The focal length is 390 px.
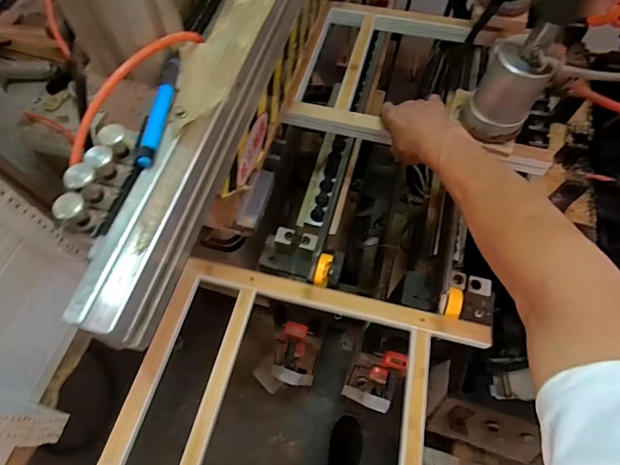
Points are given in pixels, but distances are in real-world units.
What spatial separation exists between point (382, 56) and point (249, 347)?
1.01 m

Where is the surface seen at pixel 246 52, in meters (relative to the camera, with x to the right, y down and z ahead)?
(-0.059, -0.165, 0.351)

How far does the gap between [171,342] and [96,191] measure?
0.859 ft

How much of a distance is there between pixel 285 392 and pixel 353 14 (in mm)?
1176

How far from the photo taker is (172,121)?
30.6cm

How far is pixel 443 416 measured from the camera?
1.15 metres

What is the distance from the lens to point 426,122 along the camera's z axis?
18.87 inches

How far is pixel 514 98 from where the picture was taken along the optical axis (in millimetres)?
492

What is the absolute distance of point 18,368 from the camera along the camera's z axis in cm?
62.9

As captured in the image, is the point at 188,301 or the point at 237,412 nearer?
the point at 188,301

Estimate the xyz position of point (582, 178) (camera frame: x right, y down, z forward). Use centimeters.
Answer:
(40.5, -8.1, 61.6)

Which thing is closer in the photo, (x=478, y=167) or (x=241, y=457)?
(x=478, y=167)

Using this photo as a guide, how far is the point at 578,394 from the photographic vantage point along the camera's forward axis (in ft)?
0.74

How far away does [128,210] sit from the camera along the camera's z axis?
0.27 meters

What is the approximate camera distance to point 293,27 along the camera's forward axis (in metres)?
0.50

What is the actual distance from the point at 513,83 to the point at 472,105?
0.06 metres

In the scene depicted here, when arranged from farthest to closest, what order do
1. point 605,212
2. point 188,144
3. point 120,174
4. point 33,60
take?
point 33,60
point 605,212
point 188,144
point 120,174

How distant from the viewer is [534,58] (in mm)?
432

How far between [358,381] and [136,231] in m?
1.01

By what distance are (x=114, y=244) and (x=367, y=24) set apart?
2.065 feet

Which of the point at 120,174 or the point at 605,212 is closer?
the point at 120,174

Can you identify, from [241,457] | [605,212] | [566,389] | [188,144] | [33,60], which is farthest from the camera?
[241,457]

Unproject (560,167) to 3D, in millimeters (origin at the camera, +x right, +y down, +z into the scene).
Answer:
(369, -96, 607)
